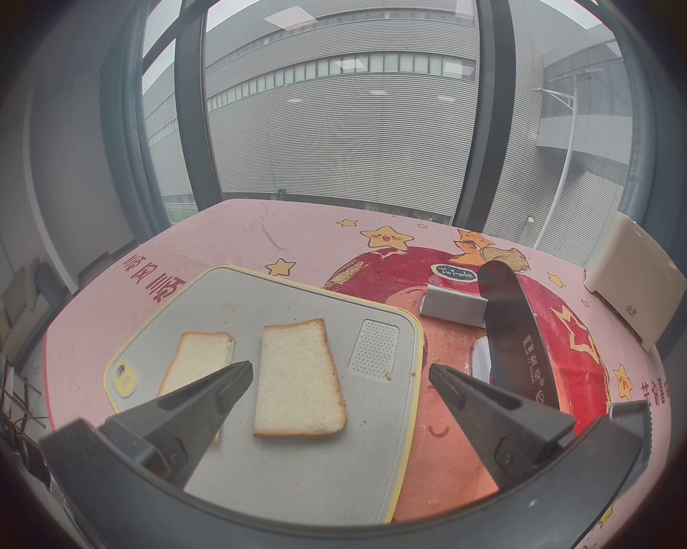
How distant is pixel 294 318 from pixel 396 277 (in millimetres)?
125

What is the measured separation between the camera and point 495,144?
0.372m

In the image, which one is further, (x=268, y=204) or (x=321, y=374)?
(x=268, y=204)

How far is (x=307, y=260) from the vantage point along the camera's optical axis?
0.798 ft

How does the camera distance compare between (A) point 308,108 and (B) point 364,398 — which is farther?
(A) point 308,108

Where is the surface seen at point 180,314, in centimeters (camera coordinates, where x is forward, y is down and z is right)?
(15.8, 4.3, -17.1)

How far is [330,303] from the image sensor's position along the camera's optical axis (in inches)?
7.15

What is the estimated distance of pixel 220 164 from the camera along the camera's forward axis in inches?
36.00

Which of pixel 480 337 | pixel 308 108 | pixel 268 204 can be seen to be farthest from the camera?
pixel 308 108

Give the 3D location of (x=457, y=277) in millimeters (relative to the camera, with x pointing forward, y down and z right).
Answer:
(219, 4, 145)

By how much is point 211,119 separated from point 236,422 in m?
1.359

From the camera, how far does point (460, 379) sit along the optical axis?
75 millimetres

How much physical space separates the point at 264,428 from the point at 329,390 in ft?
0.150

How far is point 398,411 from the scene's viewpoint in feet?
0.340

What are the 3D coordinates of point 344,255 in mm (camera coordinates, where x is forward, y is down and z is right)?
(256, -26, 1)

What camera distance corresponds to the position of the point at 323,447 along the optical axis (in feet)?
0.284

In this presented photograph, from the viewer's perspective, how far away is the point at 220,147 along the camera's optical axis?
0.836 meters

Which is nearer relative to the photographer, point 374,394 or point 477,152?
point 374,394

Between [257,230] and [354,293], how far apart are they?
0.757 feet

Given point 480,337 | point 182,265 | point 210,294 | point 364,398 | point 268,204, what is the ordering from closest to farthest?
point 364,398, point 480,337, point 210,294, point 182,265, point 268,204

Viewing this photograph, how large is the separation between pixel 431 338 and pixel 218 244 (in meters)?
0.333

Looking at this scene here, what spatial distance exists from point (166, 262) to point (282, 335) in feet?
0.889

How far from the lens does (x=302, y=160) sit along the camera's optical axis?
0.747 m
